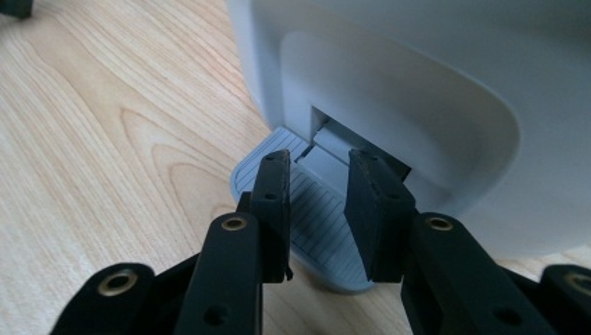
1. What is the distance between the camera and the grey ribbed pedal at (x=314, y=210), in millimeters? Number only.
99
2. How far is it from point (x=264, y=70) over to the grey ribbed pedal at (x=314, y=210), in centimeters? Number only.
5.0
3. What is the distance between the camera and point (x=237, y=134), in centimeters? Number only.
14.3
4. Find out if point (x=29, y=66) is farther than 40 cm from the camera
No
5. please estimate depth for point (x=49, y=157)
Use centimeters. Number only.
13.7
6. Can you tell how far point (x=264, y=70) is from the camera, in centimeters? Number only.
10.3
